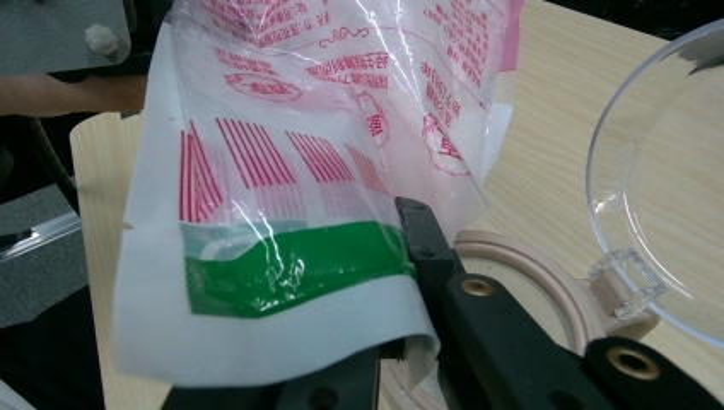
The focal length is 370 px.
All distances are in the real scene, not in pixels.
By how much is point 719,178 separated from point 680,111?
0.772ft

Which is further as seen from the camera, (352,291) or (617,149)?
(617,149)

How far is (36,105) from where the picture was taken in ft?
0.471

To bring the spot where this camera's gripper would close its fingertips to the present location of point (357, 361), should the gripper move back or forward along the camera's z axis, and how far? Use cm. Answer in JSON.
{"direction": "back", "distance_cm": 5.3}

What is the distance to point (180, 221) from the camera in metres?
0.062

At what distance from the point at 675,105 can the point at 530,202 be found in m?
0.171

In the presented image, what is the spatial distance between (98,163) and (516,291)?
392 millimetres

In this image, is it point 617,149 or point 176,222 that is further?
point 617,149

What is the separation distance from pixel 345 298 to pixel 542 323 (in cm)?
10.6

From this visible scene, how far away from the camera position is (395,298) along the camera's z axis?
69 mm

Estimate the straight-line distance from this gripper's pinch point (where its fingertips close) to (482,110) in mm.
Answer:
73

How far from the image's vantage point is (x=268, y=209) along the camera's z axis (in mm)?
68

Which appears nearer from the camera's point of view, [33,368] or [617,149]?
[617,149]

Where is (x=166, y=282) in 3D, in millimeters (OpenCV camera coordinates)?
(-30, 12, 57)

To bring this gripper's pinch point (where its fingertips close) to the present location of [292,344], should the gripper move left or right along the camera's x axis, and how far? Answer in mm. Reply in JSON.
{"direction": "left", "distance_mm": 20}

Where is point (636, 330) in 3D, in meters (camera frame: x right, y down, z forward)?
(0.103, 0.047, 0.137)

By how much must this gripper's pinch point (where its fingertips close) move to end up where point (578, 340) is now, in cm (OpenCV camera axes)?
(6.3, 3.6, 1.0)

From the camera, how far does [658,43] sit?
400 mm

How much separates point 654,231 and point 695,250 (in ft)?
0.077

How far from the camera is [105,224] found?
12.02 inches

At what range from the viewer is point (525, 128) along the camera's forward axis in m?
0.329

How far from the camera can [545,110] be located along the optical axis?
34.4 cm

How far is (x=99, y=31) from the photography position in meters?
0.071

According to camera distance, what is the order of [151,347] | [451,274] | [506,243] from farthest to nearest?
[506,243] > [451,274] > [151,347]

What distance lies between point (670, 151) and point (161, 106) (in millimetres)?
365

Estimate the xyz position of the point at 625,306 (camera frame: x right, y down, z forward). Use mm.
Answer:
(88, 33, 121)

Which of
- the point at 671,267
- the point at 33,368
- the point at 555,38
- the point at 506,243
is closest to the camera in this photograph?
the point at 506,243
